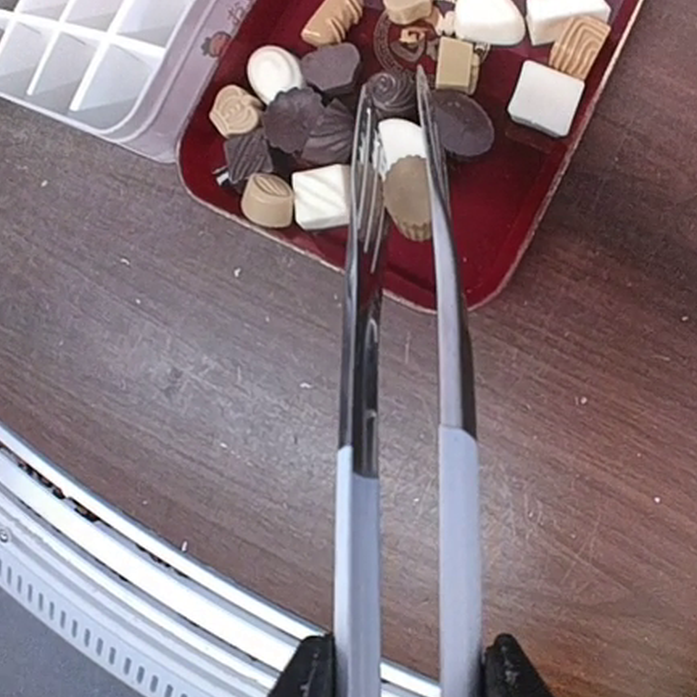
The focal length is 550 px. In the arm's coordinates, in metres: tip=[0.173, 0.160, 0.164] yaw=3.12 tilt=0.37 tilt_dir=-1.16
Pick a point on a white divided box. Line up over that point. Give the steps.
White divided box: at (76, 52)
Going straight down, the gripper lands at: (409, 658)
Gap right in the picture ≈ -0.187 m
Gap up in the picture ≈ 0.210 m
Picture right, in the arm's axes = (cos(yaw), sin(yaw)) = (cos(3.12), sin(3.12)) = (-1.000, 0.022)
Picture up, in the arm's axes = (-sin(yaw), cos(yaw)) = (-0.022, -1.000)
Move = gap right · picture right + gap up · picture up = -0.187 · (-1.000, 0.022) + 0.210 · (-0.022, -1.000) = (0.182, -0.214) m
Target = tip + move = (0.173, 0.160) + (0.182, -0.214) = (0.355, -0.054) m
Distance to move = √(0.182² + (-0.214)²) = 0.281 m
Lined up before the move (within 0.02 m)? 0.281 ≥ 0.02, so no
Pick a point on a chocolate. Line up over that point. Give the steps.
Chocolate: at (290, 116)
Going straight down, the gripper lands at: (409, 658)
Gap right in the picture ≈ -0.070 m
Gap up in the picture ≈ 0.155 m
Picture right, in the arm's axes = (cos(yaw), sin(yaw)) = (cos(3.12), sin(3.12)) = (-1.000, 0.022)
Picture up, in the arm's axes = (-sin(yaw), cos(yaw)) = (-0.022, -1.000)
Move = gap right · picture right + gap up · picture up = -0.070 · (-1.000, 0.022) + 0.155 · (-0.022, -1.000) = (0.067, -0.157) m
Target = tip + move = (0.173, 0.160) + (0.067, -0.157) = (0.240, 0.003) m
Distance to move = √(0.067² + (-0.157)²) = 0.171 m
Lined up before the move (within 0.02 m)? 0.171 ≥ 0.02, so no
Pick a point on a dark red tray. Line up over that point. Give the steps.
Dark red tray: at (501, 192)
Going straight down, the gripper lands at: (409, 658)
Gap right in the picture ≈ 0.018 m
Gap up in the picture ≈ 0.118 m
Picture right, in the arm's axes = (cos(yaw), sin(yaw)) = (cos(3.12), sin(3.12)) = (-1.000, 0.022)
Picture up, in the arm's axes = (-sin(yaw), cos(yaw)) = (-0.022, -1.000)
Move = gap right · picture right + gap up · picture up = 0.018 · (-1.000, 0.022) + 0.118 · (-0.022, -1.000) = (-0.021, -0.118) m
Target = tip + move = (0.173, 0.160) + (-0.021, -0.118) = (0.152, 0.042) m
Distance to move = √((-0.021)² + (-0.118)²) = 0.120 m
Lined up before the move (within 0.02 m)? 0.120 ≥ 0.02, so no
